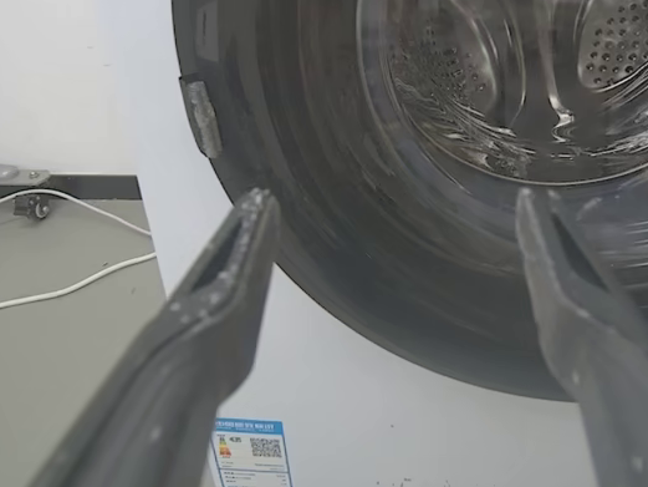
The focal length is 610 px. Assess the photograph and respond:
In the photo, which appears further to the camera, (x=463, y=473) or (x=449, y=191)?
(x=463, y=473)

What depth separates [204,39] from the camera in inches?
13.16

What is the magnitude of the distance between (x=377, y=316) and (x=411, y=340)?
3.1cm

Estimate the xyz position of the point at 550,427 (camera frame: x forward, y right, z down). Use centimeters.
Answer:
(52.0, 19.3, 15.8)

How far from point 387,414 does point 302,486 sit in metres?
0.140

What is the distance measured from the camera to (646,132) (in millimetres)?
389

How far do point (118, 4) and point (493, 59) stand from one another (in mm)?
234

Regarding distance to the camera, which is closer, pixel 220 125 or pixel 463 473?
pixel 220 125

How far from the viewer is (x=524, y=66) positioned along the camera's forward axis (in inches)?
15.38

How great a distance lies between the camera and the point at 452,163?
1.338ft

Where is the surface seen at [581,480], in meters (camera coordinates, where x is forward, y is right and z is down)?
(0.560, 0.237, 0.218)

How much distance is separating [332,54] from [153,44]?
4.21 inches

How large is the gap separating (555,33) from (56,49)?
89.2 centimetres

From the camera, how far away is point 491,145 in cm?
41.5

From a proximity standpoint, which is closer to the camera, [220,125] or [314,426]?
[220,125]

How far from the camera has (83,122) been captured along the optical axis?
1.115m

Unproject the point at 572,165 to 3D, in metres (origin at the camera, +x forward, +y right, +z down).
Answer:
(0.415, 0.178, -0.055)

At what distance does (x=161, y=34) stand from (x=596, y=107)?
0.286m

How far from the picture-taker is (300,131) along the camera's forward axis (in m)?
0.366

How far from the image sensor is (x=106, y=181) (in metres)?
1.192

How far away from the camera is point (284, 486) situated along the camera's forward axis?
0.622m
